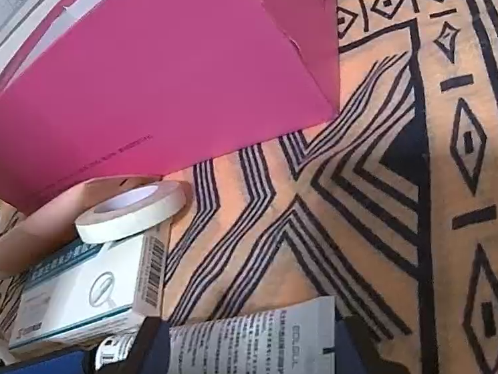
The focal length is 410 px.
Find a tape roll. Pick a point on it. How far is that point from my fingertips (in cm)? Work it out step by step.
Where the fingertips would meet: pixel (253, 339), depth ≈ 12.9 cm
Tape roll: pixel (137, 210), depth ≈ 18.3 cm
Ahead = object depth - fingertip depth = 18.3 - 12.9 = 5.4 cm
Right of the fingertips ≈ -5.2 cm
Down from the fingertips ≈ -4.3 cm
Straight-line distance = √(ahead² + right² + down²) = √(5.4² + (-5.2)² + (-4.3)²) = 8.6 cm
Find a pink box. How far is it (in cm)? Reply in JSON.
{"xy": [211, 53], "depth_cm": 16.4}
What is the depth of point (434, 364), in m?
0.10
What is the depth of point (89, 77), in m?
0.18
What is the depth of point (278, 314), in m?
0.13
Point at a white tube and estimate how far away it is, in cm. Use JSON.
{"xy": [267, 358], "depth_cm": 12.4}
